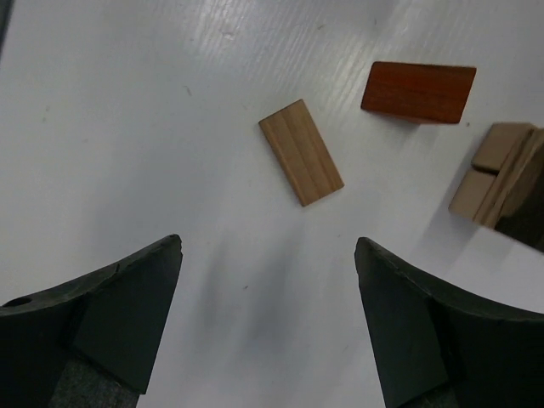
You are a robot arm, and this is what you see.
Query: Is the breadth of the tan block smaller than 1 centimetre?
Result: no
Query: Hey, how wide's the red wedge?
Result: 3.1 centimetres
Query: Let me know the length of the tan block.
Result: 5.9 centimetres
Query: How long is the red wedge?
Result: 5.8 centimetres
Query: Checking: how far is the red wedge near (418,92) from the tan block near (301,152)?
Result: 7.4 centimetres
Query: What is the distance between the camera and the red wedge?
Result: 18.6 centimetres
